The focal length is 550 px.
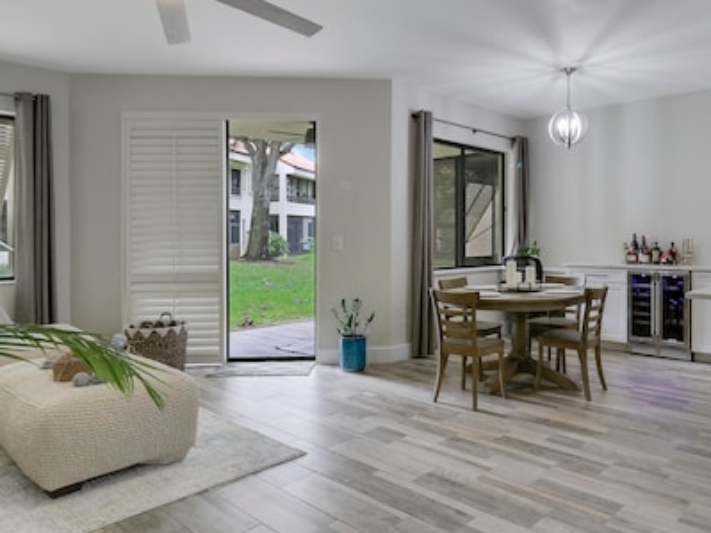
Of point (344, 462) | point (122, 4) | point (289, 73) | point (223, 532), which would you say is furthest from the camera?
point (289, 73)

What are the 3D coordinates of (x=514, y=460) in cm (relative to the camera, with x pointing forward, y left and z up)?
(303, -90, -109)

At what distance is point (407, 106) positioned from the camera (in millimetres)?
5542

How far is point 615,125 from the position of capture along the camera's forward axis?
19.9 ft

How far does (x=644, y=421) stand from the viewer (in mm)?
3567

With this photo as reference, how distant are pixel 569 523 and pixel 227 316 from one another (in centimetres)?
384

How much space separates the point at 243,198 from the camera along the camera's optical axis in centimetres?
650

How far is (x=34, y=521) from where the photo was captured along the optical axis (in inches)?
103

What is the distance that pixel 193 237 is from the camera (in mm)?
5435

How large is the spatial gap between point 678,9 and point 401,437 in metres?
3.35

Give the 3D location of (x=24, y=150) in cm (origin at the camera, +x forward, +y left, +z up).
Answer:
(508, 287, 102)

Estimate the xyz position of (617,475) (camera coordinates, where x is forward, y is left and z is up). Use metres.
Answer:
(2.80, -1.39, -1.10)

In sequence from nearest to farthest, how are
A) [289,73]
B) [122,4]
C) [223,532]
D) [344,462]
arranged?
[223,532] → [344,462] → [122,4] → [289,73]

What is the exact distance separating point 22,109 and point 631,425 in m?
5.55

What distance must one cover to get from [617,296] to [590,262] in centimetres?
59

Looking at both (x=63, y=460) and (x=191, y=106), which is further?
(x=191, y=106)

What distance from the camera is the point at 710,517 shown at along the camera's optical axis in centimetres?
234

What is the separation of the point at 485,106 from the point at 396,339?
298 cm

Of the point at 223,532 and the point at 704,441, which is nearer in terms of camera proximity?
the point at 223,532

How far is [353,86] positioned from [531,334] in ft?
9.56

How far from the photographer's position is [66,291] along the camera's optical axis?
5413mm

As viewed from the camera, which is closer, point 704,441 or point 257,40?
point 704,441

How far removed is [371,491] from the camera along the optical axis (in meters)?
2.75
